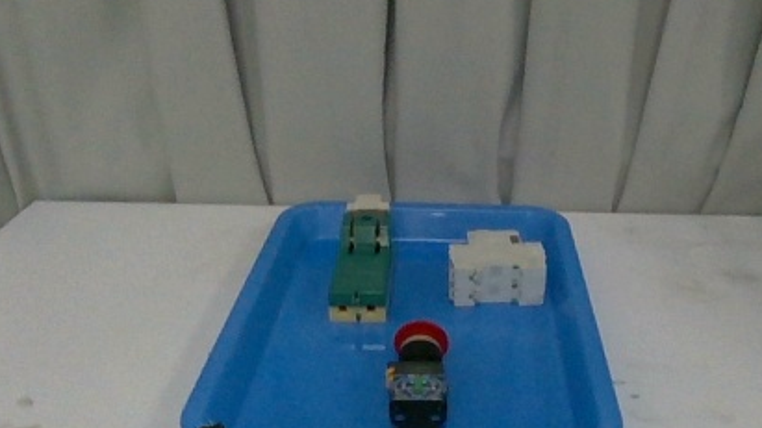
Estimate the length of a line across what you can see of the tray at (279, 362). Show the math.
Real size ~ 26.1 cm
Edge pixels: (222, 328), (600, 342)
Size in the image = sqrt((600 - 222)**2 + (342 - 328)**2) = 378 px
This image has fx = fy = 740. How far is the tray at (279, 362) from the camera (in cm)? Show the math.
Depth = focal length * real size / size in the image = 740 * 26.1 / 378 = 51.1 cm
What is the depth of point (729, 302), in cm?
61.5
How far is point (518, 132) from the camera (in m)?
0.700
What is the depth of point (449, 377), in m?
0.520
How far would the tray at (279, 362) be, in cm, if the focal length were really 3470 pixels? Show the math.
Depth = focal length * real size / size in the image = 3470 * 26.1 / 378 = 239.6 cm
